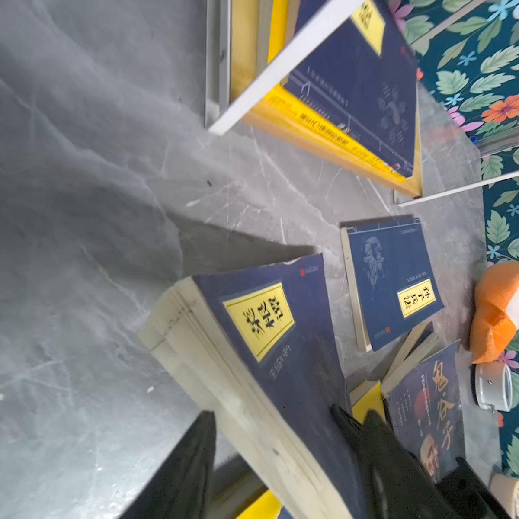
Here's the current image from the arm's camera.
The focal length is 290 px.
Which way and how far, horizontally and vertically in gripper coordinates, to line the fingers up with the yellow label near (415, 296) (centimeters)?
Move the gripper 17.2 cm right and 12.4 cm down.

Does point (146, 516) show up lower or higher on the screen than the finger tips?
Point (146, 516) is lower in the image.

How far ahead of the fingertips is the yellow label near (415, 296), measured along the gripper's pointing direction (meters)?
The yellow label near (415, 296): 0.264 m.

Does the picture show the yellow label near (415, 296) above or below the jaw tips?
In the picture, the yellow label near (415, 296) is above the jaw tips.

